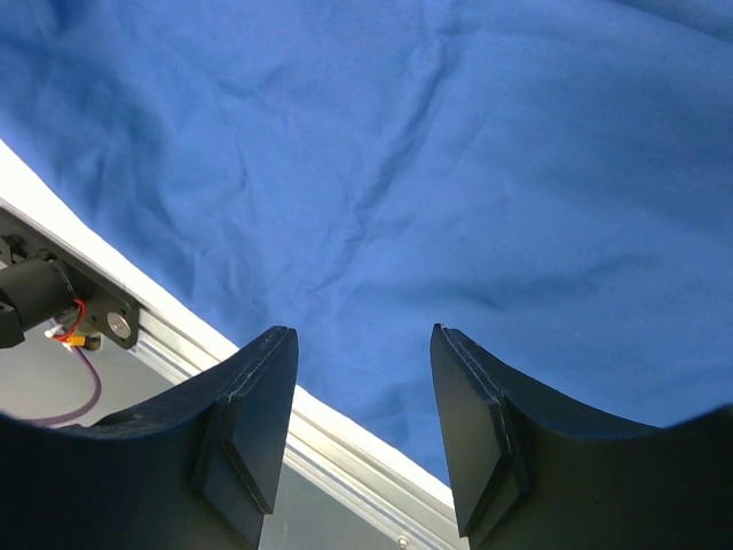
What depth does the camera see the cloth near <458, 172> at in centimeters? Number only.
23.7
depth of the spot at <72, 103>
[centimeters] Number only.
33.7
quick q: the spot at <377, 502> farther from cam than the spot at <242, 72>? Reply YES or NO.
YES
the spot at <544, 364> vs the spot at <510, 109>, which is further away
spot at <544, 364>
depth of the spot at <683, 138>
[centimeters] Number only.
18.9
please estimate depth for the spot at <64, 172>
[centimeters] Number only.
37.6
